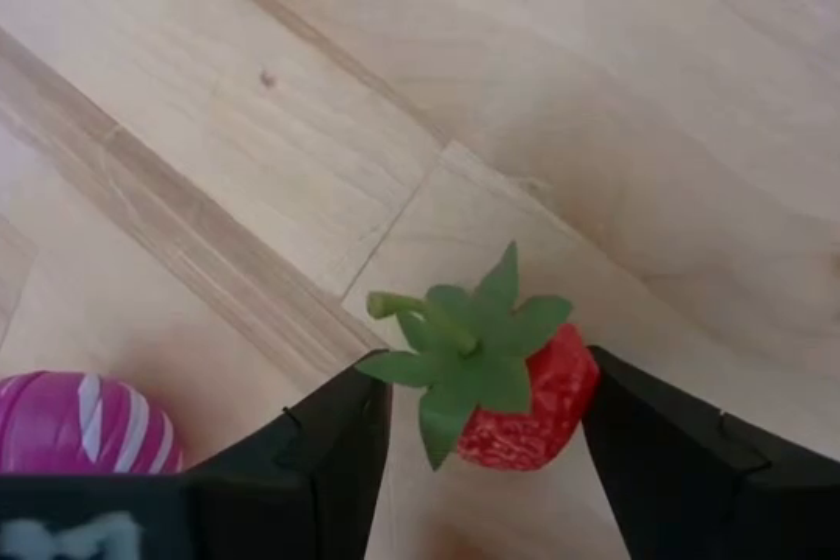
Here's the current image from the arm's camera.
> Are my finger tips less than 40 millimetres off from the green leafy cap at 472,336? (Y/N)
Y.
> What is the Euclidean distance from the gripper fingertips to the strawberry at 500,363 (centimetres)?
Approximately 3 centimetres.
